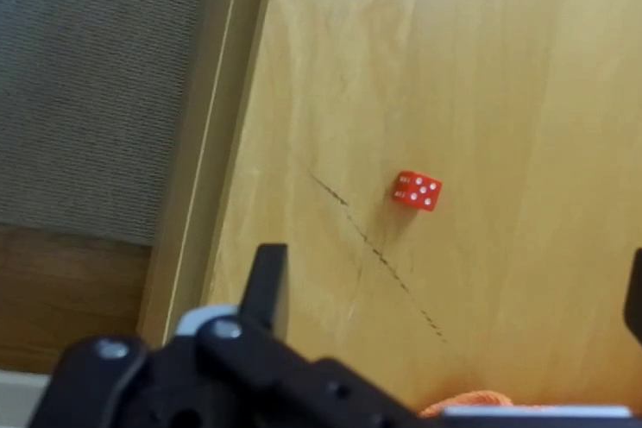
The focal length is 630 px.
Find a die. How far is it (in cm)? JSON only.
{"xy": [418, 191], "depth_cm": 29.1}
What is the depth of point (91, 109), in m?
1.01
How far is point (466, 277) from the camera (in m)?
0.32
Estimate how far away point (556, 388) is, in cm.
34.0
